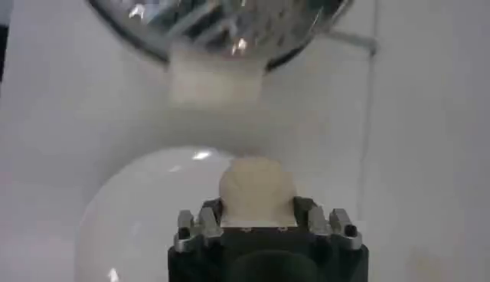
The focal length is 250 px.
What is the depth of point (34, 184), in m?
0.35
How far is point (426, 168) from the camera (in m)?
0.52
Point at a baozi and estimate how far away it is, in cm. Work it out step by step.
Position in the image: (255, 188)
Edges: (219, 192), (295, 192)
Size in the image = 295 − 219 = 76 px
Physical size ≈ 6.1 cm
Distance = focal length × physical size / size in the image = 250 × 6.1 / 76 = 20.1 cm
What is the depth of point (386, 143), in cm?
49.6
